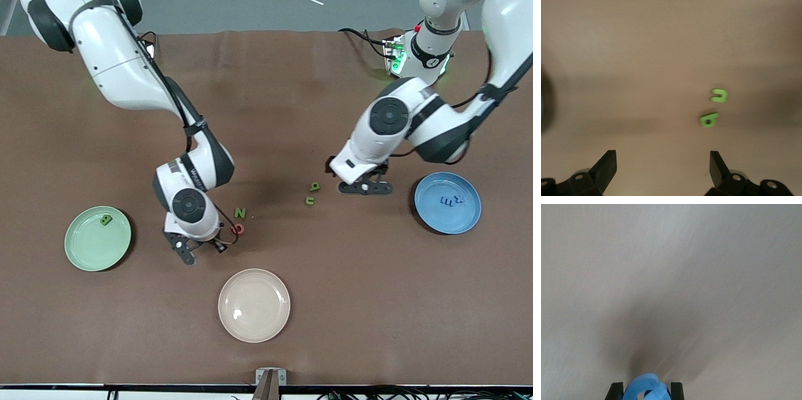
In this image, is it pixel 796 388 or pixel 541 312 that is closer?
pixel 541 312

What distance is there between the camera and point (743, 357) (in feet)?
0.587

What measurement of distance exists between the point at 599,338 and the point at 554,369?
4.0 cm

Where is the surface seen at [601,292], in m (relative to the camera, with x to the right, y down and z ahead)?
(-0.048, -0.007, 0.163)

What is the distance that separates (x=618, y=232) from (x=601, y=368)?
95mm

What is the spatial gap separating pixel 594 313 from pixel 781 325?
136 mm

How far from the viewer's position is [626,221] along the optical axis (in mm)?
160

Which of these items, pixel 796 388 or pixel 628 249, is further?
pixel 796 388

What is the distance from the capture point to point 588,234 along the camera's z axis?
15.8cm

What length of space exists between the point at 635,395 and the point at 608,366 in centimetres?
3.5

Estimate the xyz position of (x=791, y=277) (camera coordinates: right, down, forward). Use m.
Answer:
(0.087, -0.018, 0.177)

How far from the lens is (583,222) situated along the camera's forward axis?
0.157 metres

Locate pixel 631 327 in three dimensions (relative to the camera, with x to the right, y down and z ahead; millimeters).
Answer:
(-28, 18, 167)

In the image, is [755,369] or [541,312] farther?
[755,369]

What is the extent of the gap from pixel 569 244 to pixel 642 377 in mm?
99

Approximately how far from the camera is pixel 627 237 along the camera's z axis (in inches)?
6.35

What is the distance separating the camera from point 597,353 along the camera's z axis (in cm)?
16.6

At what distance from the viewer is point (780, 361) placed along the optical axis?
183 mm

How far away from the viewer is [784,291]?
0.582ft

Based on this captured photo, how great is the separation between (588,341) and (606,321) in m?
0.019

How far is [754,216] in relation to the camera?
17.0 centimetres
